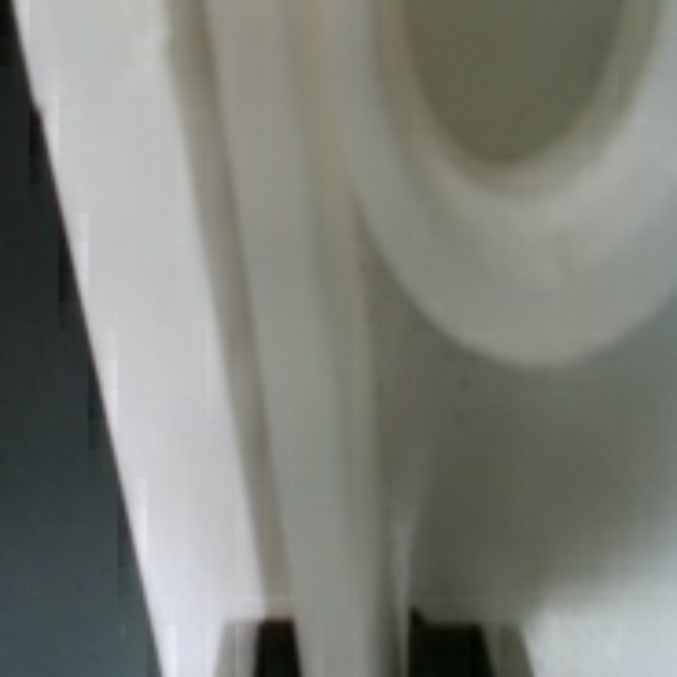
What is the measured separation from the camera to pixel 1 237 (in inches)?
4.58

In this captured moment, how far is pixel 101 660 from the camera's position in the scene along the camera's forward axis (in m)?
0.133

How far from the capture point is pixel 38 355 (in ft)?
0.394

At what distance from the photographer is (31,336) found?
12.0 centimetres

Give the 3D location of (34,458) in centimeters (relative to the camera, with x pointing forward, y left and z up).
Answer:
(12.6, 6.6, -1.5)

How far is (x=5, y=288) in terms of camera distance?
119mm

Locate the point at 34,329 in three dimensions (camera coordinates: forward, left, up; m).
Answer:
(0.119, 0.062, 0.001)

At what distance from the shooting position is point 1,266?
118 millimetres

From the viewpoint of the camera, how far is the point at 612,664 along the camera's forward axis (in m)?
0.079

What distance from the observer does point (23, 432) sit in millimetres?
126

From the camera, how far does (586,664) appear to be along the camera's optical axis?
0.263 ft
